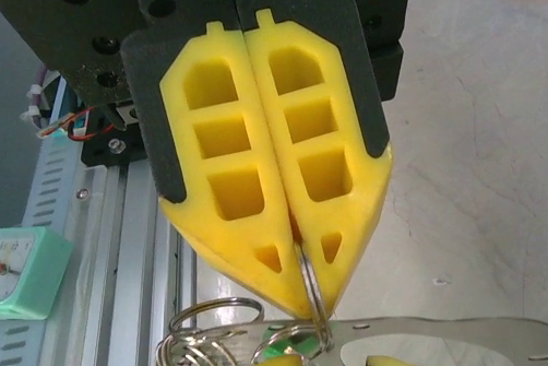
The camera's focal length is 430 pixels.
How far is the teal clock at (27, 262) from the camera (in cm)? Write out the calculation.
Actual span ≈ 6.3 cm
Edge pixels: (27, 228), (27, 318)
Span in the image = 318 - 228 = 90 px
Depth = focal length · actual span / span in the image = 430 · 6.3 / 90 = 30.1 cm
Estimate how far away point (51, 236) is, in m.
0.31
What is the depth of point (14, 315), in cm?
28.7
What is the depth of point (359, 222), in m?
0.09
